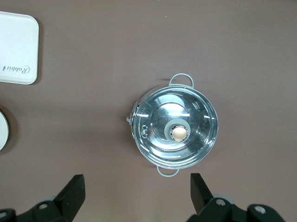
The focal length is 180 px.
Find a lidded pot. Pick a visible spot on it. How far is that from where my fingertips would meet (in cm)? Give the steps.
Where the fingertips would meet: at (137, 176), depth: about 16.4 cm
Lidded pot: at (174, 128), depth: about 45.4 cm
Forward = object depth - fingertip depth = 45.4 - 16.4 = 29.0 cm
Right of the fingertips: about 7.3 cm
Down from the fingertips: about -1.8 cm
Total distance = sqrt(forward^2 + right^2 + down^2) = sqrt(29.0^2 + 7.3^2 + (-1.8)^2) = 30.0 cm
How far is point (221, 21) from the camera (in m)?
0.596
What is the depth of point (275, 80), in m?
0.628
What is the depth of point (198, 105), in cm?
53.2
